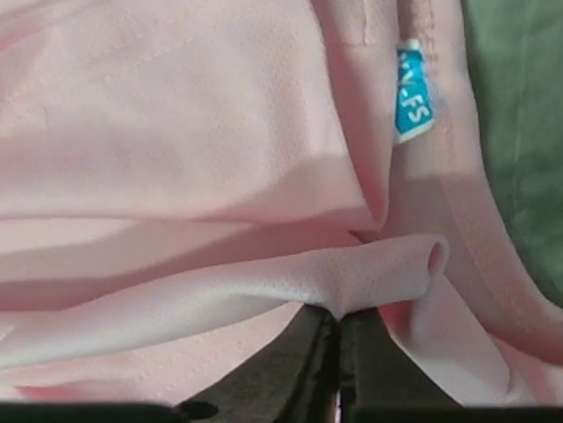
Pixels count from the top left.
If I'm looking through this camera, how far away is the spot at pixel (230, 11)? ~16.1 cm
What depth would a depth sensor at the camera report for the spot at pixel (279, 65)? ~16.0 cm
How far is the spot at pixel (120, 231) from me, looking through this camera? ~19.4 cm
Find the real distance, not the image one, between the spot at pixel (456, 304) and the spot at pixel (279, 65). ~7.6 cm
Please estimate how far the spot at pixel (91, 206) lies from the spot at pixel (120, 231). ~1.1 cm
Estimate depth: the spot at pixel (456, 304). ~15.3 cm
